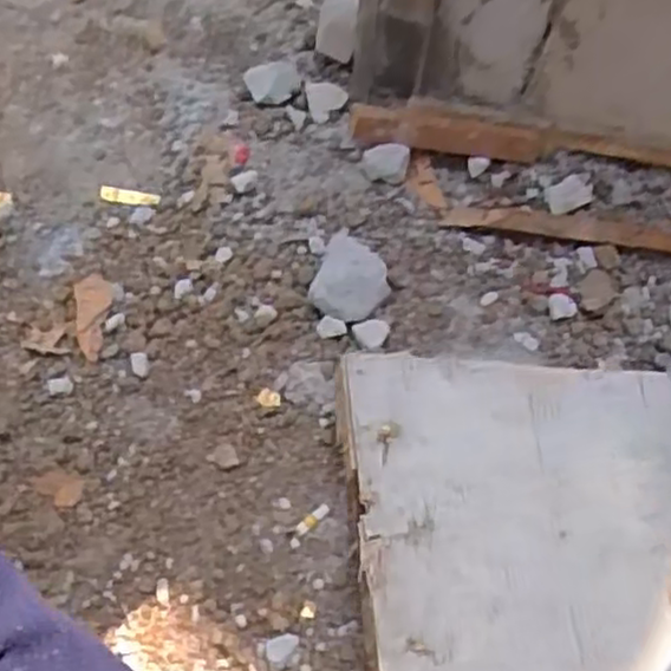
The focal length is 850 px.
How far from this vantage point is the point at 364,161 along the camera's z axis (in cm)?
88.0

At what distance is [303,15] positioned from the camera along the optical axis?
107.2cm

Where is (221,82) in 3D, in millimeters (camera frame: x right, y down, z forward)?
(-129, -286, 971)

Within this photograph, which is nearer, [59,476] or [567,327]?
[59,476]

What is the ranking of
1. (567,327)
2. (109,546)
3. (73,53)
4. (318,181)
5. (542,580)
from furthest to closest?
1. (73,53)
2. (318,181)
3. (567,327)
4. (109,546)
5. (542,580)

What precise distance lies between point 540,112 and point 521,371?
0.356m

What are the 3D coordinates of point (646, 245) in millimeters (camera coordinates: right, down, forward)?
(304, -88, 836)

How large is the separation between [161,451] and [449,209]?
37.1 centimetres

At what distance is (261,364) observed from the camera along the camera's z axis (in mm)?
766

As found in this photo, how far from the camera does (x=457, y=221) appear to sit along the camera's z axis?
0.844 metres

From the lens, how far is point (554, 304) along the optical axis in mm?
803

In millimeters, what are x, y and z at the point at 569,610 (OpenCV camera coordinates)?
(166, 195, 598)

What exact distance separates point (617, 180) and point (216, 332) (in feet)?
1.468

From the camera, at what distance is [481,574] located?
0.595 meters

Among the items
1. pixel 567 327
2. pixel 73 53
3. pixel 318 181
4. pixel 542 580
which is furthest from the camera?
pixel 73 53

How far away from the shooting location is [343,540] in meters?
0.666

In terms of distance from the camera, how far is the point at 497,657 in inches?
22.28

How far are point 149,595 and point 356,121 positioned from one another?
50.0 cm

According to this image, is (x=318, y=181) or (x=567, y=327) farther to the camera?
(x=318, y=181)

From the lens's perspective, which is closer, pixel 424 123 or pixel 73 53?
pixel 424 123

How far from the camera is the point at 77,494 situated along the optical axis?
69.0cm

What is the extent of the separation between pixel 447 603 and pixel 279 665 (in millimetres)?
134

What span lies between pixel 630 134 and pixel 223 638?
0.662m
